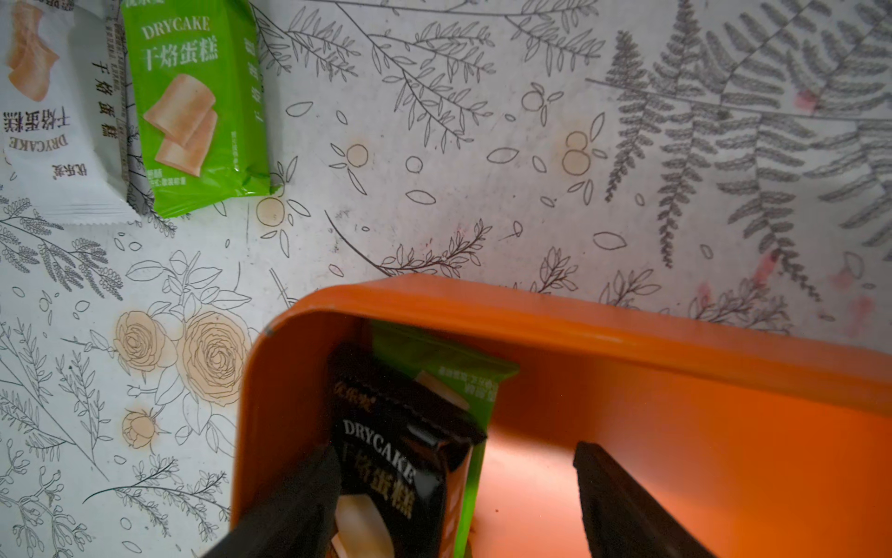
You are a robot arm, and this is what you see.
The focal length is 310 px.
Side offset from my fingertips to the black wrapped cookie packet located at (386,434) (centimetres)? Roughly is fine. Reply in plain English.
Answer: Relative to the jaws, the side-to-side position of the black wrapped cookie packet located at (386,434) is 2 cm left.
